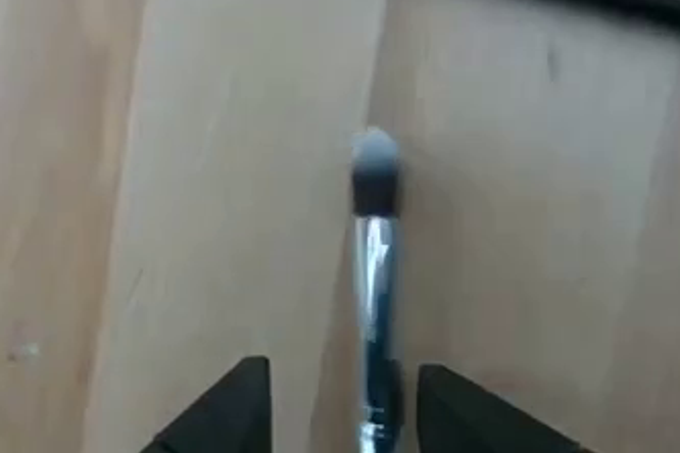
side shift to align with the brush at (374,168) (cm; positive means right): +0.4
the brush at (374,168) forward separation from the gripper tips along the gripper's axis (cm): 1.6
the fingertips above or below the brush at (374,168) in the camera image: below
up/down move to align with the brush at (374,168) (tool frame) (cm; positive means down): -3.4
